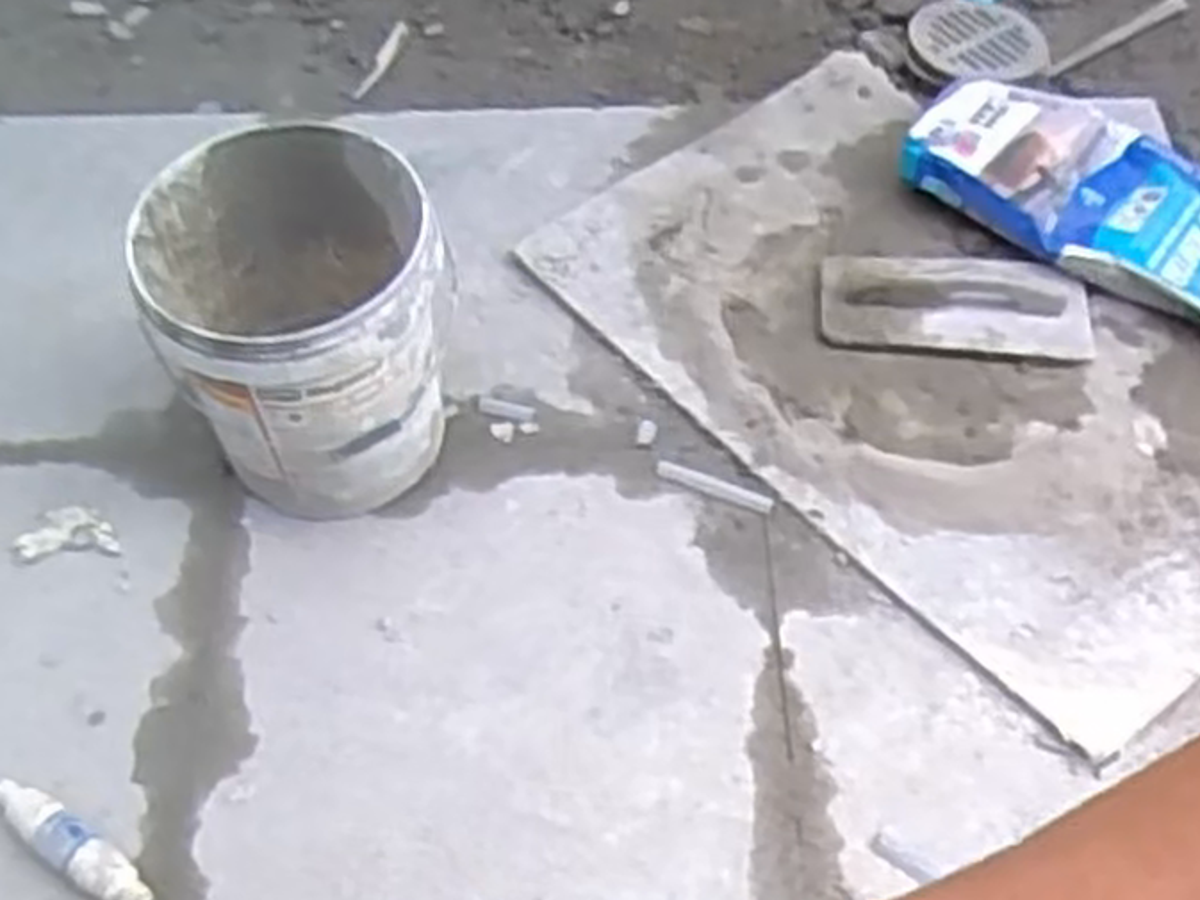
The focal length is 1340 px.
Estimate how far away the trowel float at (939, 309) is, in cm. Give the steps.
Opposite edges: (818, 296), (1089, 314)
Real size ≈ 32.0 cm
Apparent size = sqrt((1089 - 818)^2 + (314 - 296)^2) = 272 px
Distance from the camera = focal length * real size / apparent size = 1340 * 32.0 / 272 = 157.6 cm
